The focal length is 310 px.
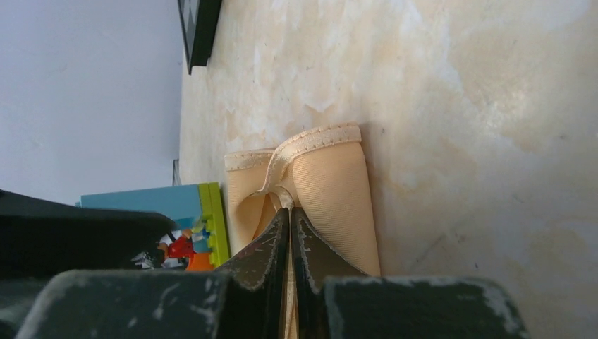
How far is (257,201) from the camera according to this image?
5.96 inches

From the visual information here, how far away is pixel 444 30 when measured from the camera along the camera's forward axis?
0.274 ft

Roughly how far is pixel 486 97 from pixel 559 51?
16mm

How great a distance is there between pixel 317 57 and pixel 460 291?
12.8cm

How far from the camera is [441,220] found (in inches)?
3.42

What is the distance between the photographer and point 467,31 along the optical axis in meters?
0.078

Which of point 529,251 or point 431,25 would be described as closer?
point 529,251

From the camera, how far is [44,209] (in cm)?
13.5

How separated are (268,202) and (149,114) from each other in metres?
0.550

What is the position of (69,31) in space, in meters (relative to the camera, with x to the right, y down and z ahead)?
(-0.374, -0.228, 0.490)

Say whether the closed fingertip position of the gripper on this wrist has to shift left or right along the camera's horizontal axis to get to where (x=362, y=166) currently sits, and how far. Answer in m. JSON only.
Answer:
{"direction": "right", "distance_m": 0.027}

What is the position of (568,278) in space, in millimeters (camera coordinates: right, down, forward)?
(54, 22, 61)

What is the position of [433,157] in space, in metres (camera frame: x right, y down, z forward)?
(0.039, -0.004, 0.088)

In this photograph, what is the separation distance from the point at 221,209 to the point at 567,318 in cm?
27.0

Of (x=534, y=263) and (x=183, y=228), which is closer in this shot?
(x=534, y=263)

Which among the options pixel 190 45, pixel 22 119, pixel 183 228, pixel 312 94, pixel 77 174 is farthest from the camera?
pixel 77 174

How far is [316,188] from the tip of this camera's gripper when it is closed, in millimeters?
40

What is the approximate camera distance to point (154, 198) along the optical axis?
0.905 ft

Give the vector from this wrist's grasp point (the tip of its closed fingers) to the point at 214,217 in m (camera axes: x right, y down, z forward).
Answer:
(-0.078, 0.024, 0.143)

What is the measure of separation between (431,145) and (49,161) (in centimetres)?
70.9

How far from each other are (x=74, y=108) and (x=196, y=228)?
0.422 m

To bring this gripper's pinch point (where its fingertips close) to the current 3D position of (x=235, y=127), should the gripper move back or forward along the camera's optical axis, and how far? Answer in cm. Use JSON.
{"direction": "forward", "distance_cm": 11.4}

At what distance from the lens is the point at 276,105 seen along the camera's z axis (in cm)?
18.5

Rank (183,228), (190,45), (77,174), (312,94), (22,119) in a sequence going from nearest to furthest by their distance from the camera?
(312,94)
(183,228)
(190,45)
(22,119)
(77,174)

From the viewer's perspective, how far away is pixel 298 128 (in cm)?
16.1

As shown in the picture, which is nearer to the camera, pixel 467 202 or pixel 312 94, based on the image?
pixel 467 202

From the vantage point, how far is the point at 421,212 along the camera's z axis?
0.093 meters
